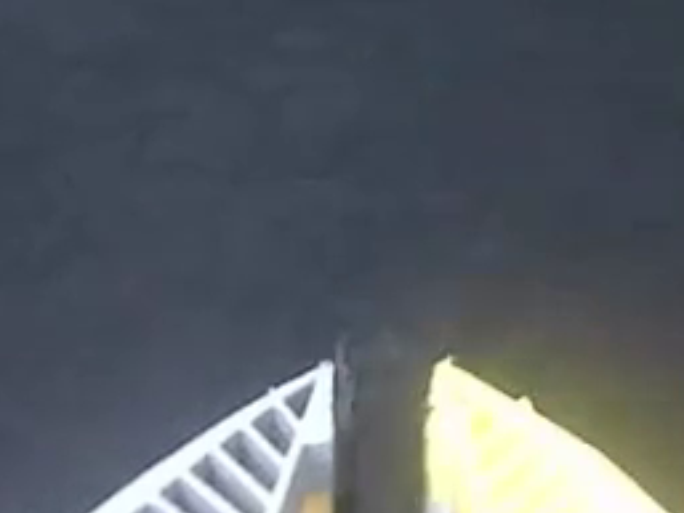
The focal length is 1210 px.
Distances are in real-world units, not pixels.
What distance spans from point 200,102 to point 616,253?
6.9 centimetres

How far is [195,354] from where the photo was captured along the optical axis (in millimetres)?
180

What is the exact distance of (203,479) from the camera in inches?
4.51

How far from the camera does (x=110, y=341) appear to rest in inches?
7.11

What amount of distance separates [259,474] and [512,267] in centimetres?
7.8

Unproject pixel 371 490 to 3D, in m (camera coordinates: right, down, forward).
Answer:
(0.004, 0.032, 0.167)

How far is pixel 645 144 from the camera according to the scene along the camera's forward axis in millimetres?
191

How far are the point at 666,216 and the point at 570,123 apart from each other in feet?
0.07

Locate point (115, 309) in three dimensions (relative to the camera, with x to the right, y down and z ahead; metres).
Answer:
(-0.033, 0.008, 0.182)

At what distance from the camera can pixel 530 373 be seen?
7.05 inches

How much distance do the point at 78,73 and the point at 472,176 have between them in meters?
0.06

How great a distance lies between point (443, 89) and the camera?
195 millimetres

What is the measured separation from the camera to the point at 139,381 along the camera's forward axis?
17.9 cm

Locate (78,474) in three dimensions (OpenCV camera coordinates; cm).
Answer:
(-3.6, 3.0, 17.4)

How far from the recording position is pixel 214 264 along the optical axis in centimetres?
18.5

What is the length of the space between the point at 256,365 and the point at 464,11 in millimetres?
68

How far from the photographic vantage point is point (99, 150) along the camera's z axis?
190 mm
